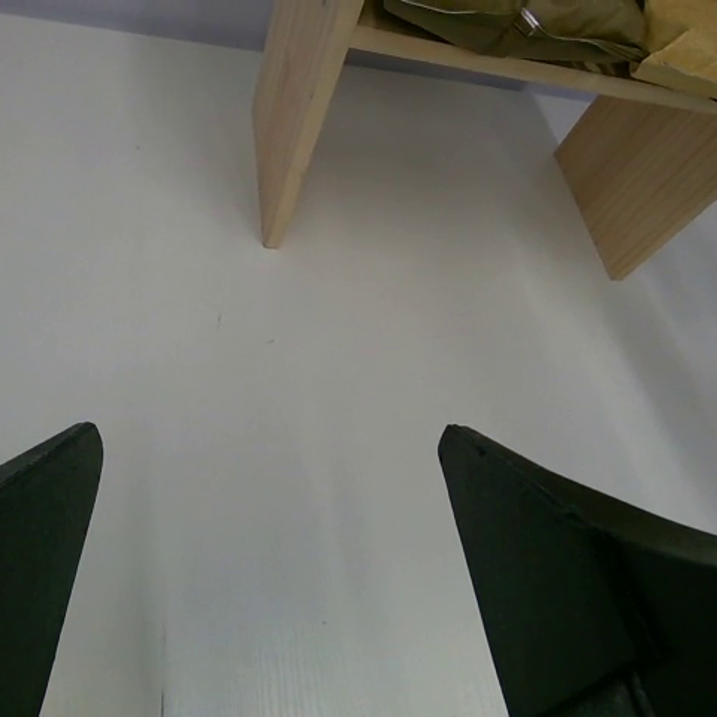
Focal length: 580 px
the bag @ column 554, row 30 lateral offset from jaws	Right: 0.165 meters
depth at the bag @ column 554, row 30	0.349 meters
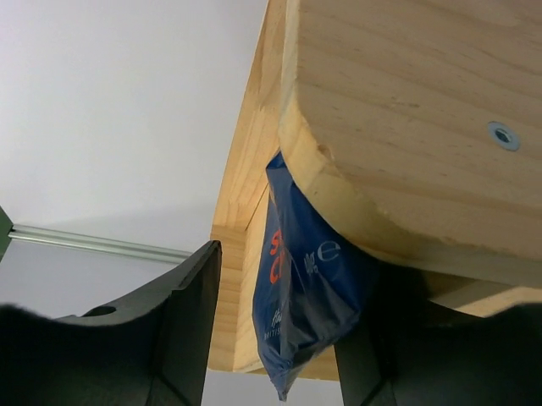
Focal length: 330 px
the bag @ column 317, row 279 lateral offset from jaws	Right: 0.013 meters
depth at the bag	0.088 meters
